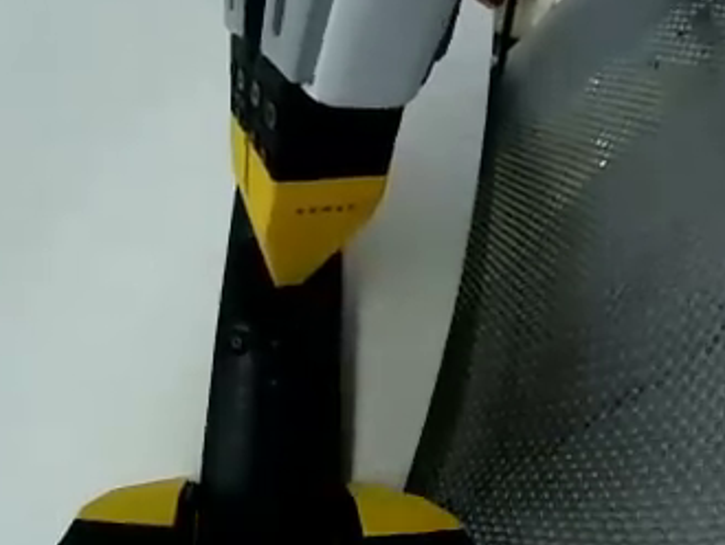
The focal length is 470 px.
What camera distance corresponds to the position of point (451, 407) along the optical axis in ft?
0.48

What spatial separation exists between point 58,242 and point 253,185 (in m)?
0.10

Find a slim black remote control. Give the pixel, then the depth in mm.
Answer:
(260, 370), 125 mm

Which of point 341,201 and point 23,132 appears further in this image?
point 23,132

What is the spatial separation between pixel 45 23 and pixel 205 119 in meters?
0.17

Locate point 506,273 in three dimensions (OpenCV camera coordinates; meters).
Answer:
(0.054, 0.001, 0.168)

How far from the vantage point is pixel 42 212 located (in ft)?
0.50

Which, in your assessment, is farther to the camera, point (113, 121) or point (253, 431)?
point (113, 121)

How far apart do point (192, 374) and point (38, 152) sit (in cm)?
13.0

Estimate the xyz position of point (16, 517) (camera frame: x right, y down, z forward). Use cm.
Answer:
(-10.2, 7.9, 9.9)

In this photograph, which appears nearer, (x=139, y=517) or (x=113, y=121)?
(x=139, y=517)

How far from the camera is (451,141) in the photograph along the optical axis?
201mm

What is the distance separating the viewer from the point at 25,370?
0.12m

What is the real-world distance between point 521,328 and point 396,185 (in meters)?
0.07

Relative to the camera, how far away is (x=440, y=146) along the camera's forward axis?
0.20m

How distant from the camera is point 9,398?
0.12 meters

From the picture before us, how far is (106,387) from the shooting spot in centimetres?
12.6

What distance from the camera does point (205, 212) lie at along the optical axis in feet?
0.54
